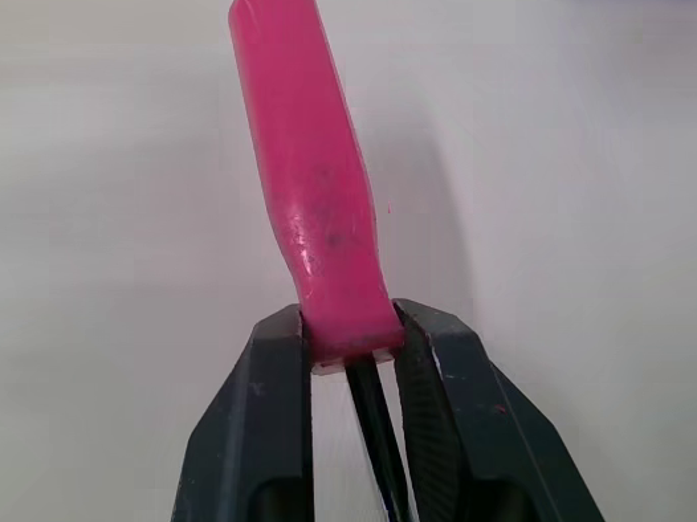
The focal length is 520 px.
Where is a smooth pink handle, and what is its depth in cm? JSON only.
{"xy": [317, 190], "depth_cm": 9.4}
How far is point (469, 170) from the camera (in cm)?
15.8
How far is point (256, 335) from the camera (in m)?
0.08
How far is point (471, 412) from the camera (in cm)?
6.4
